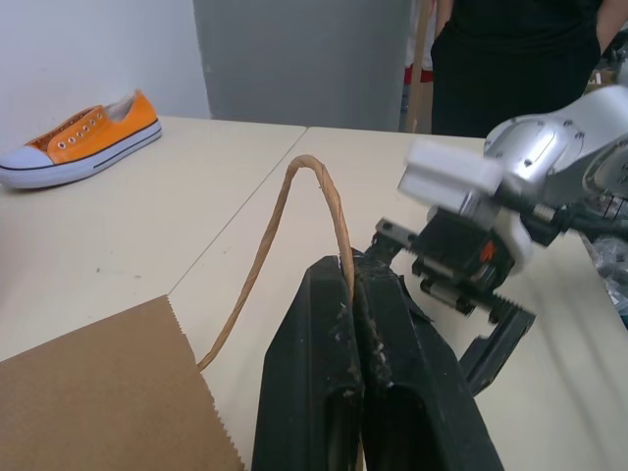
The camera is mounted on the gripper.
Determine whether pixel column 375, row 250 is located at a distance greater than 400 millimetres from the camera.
no
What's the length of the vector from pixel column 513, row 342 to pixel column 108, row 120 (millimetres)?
708 millimetres
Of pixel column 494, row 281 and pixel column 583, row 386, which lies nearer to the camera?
pixel column 494, row 281
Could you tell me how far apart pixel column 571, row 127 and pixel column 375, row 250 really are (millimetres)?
139 millimetres
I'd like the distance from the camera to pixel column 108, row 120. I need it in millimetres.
671 millimetres
